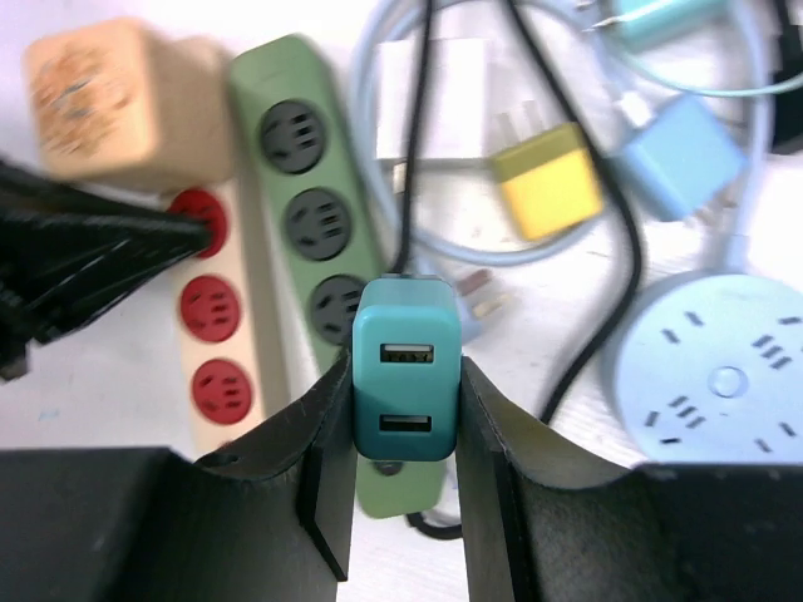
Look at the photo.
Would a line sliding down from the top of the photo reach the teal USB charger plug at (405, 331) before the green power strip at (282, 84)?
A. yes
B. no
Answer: B
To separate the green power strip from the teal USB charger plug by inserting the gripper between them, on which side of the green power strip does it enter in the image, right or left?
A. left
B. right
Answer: B
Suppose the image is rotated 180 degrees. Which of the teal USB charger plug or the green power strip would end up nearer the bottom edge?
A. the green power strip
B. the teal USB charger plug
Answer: A
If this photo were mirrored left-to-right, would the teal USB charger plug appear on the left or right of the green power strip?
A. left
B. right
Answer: A
